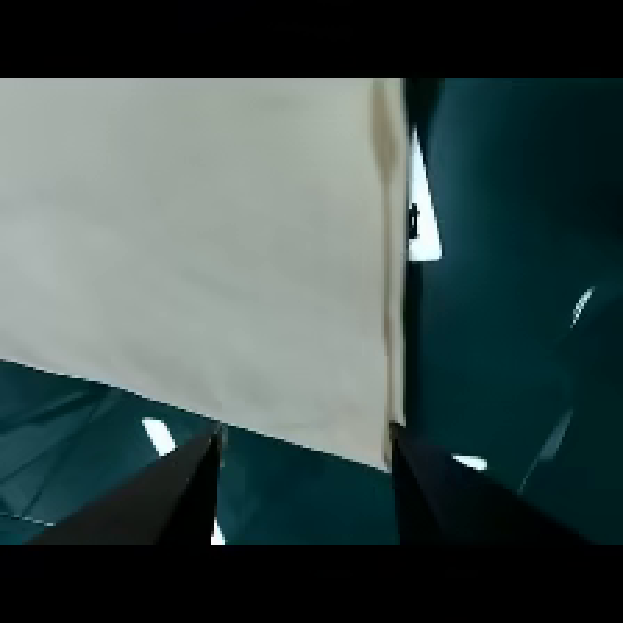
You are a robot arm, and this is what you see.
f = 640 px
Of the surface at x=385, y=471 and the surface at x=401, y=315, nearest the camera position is the surface at x=401, y=315.
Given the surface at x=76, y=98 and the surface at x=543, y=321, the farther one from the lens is the surface at x=76, y=98.
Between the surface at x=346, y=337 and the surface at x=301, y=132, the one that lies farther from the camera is the surface at x=346, y=337.
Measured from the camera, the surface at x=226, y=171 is 228 mm away.
